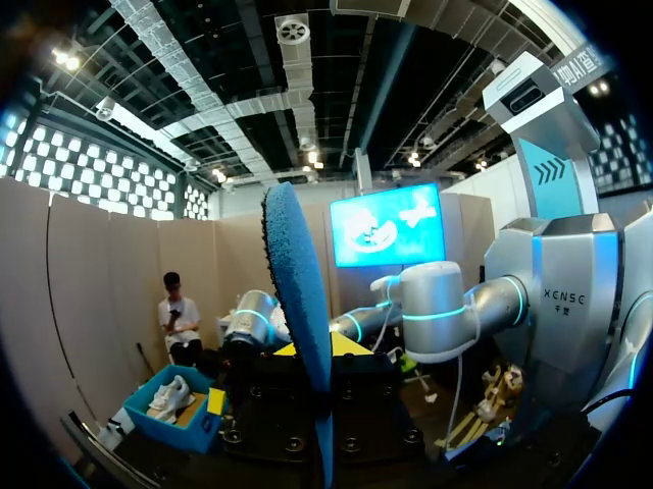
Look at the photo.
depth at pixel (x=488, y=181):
8 ft
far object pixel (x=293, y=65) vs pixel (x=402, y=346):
pixel (x=293, y=65)
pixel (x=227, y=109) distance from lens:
11 ft
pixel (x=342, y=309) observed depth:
8 ft
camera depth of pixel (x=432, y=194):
5 ft
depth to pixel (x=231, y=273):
9 ft
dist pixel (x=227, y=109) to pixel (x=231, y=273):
11 ft
